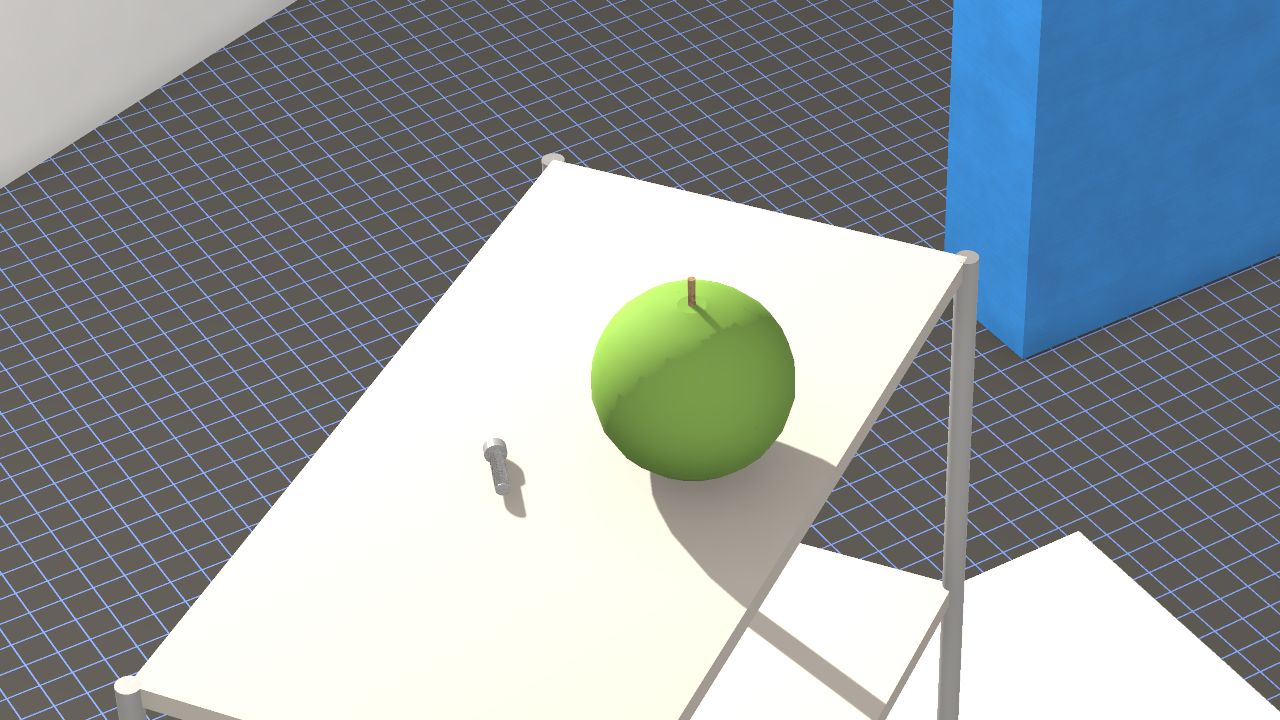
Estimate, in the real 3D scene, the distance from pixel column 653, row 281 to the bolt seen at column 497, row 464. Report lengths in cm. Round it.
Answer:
Roughly 12 cm.
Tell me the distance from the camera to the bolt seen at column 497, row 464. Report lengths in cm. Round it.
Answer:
115 cm.
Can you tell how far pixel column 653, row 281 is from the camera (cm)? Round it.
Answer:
Maybe 124 cm.
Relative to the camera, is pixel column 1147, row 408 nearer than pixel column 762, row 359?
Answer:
nope
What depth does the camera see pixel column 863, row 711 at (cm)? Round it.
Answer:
129 cm or so.
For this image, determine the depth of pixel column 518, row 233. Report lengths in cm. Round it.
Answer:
Somewhere near 126 cm.
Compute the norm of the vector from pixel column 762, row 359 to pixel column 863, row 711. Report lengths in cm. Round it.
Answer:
Just about 21 cm.
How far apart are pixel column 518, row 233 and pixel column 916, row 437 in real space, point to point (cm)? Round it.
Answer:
~229 cm
